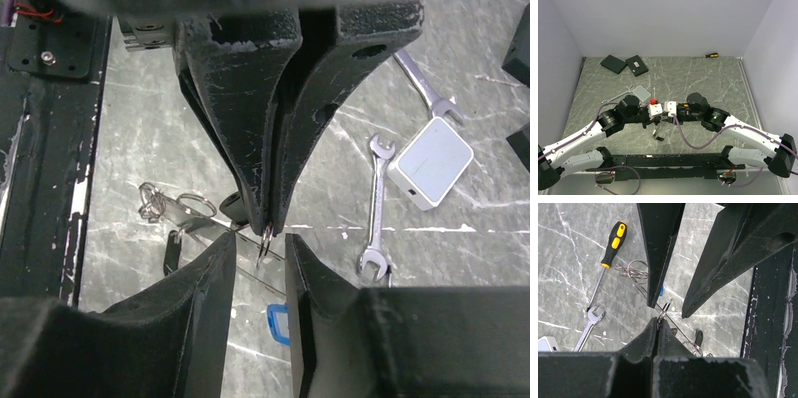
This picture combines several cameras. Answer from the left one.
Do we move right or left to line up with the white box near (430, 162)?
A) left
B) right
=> B) right
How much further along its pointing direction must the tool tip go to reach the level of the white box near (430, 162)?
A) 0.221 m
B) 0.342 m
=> A) 0.221 m
